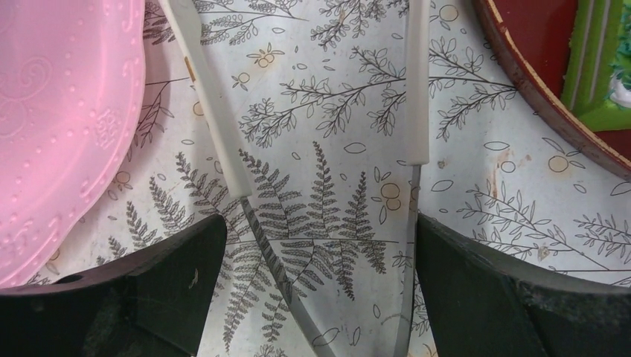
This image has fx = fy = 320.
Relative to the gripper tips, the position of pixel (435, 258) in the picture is lower.
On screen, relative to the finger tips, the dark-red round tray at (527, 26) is higher.
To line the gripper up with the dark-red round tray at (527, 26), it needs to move 4in to the right.
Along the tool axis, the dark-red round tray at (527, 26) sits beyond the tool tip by 3in.
